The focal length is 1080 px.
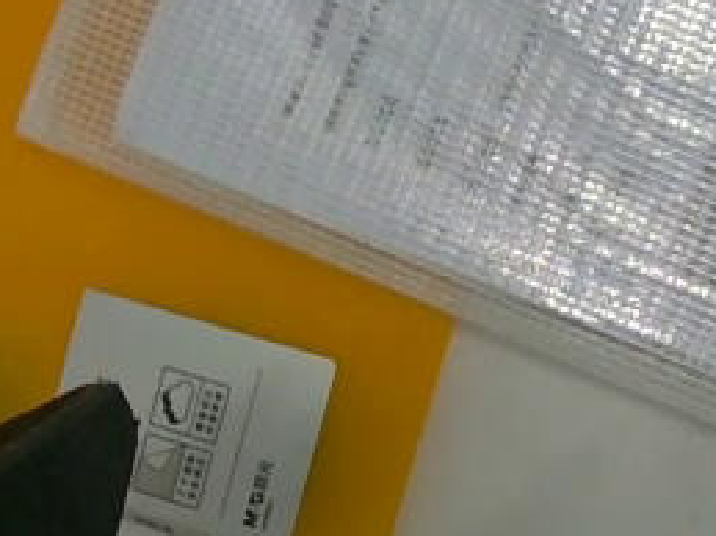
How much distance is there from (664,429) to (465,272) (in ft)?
0.212

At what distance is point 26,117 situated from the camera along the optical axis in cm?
29.5

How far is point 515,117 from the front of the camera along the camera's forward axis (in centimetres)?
26.6

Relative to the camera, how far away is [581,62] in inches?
10.29

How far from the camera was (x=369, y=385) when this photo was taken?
28.1 centimetres

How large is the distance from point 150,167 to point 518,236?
9.6cm

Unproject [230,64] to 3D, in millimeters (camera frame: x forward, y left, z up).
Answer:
(281, 31, 51)

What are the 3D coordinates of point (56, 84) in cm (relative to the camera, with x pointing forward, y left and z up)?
(29.2, 7.7, 4.8)

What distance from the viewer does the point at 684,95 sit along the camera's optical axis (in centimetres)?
25.7

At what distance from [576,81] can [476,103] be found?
0.025 meters

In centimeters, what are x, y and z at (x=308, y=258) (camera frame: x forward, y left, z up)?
(28.1, 1.2, 0.2)

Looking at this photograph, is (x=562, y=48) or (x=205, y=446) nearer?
(x=562, y=48)

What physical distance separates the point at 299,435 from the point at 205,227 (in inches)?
2.31

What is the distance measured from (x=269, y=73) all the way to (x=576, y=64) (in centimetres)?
7.7

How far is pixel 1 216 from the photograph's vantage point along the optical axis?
300 millimetres

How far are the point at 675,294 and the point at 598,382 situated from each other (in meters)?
0.030

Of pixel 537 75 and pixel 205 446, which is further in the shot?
pixel 205 446

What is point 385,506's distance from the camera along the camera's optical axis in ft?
0.932

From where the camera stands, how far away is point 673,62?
25.6cm

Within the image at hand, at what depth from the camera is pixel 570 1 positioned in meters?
0.261
